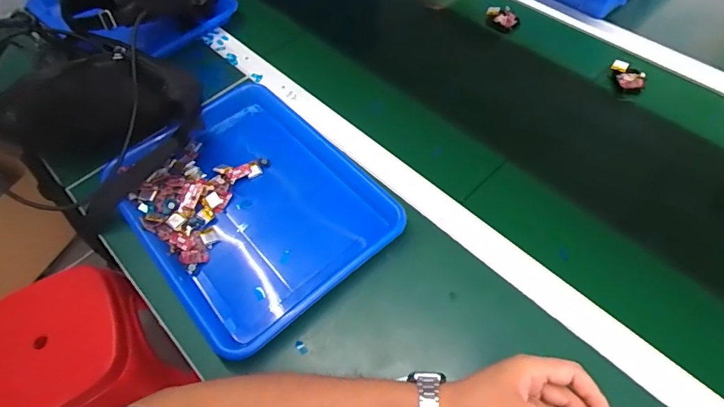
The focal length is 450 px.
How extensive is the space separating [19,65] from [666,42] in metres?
0.992

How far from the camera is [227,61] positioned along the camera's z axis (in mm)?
718

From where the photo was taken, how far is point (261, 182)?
0.576m

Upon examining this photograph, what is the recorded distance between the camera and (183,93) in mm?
532

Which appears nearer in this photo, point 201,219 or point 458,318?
point 458,318

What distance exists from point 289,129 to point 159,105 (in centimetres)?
15.9

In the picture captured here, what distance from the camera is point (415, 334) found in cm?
47.7

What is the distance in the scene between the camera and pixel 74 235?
1.357m

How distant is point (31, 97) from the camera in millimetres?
546

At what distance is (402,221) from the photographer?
50.2 cm

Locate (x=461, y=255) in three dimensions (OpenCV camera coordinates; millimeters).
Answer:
(109, 57, 496)

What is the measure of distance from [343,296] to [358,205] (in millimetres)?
112

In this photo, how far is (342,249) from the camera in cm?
50.8

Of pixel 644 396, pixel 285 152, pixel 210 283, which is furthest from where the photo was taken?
pixel 285 152

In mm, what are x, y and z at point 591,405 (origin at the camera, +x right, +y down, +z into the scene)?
(183, 161, 362)

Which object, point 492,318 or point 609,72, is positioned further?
point 609,72

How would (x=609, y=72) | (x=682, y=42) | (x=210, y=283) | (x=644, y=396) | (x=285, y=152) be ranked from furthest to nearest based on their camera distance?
(x=682, y=42), (x=609, y=72), (x=285, y=152), (x=210, y=283), (x=644, y=396)

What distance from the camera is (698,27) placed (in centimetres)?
77.9

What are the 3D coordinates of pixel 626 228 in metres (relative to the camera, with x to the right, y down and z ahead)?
(0.645, 0.060, 1.108)

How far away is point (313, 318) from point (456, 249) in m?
0.170

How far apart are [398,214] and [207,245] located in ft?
0.732

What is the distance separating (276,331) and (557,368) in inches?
10.12

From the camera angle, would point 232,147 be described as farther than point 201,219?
Yes
